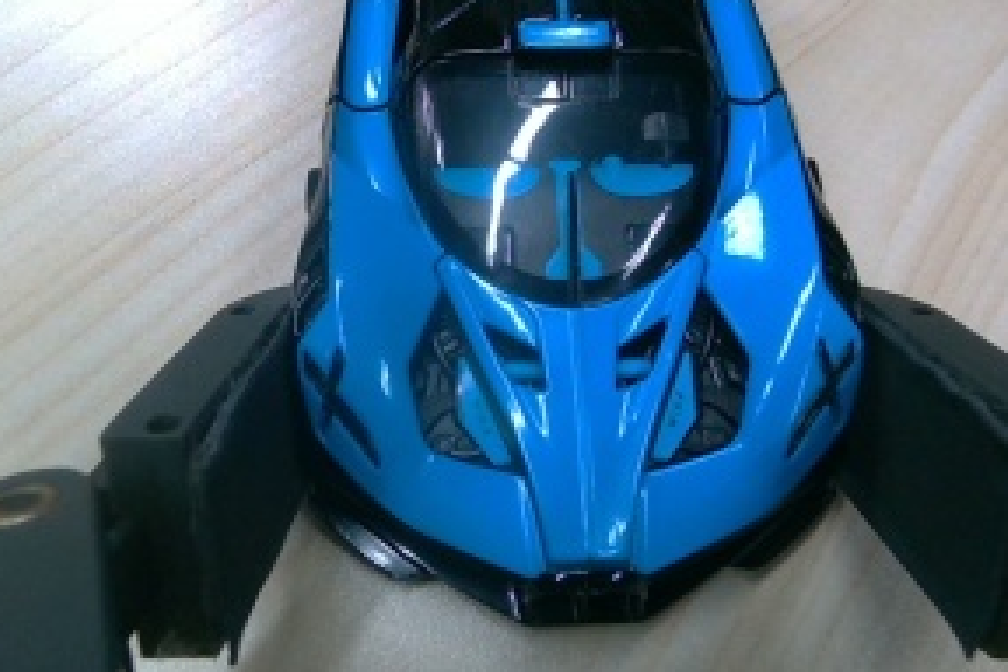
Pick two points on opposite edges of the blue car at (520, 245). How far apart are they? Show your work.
Actual size ≈ 5.9 cm
Endpoints: (306, 245), (845, 245)
Size in the image = 845 - 306 = 539 px
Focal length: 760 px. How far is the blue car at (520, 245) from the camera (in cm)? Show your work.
Depth = focal length · actual size / size in the image = 760 · 5.9 / 539 = 8.3 cm
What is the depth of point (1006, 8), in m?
0.149
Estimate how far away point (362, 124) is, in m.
0.088
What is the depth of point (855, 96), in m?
0.137
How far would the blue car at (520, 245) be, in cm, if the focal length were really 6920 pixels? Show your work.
Depth = focal length · actual size / size in the image = 6920 · 5.9 / 539 = 75.7 cm
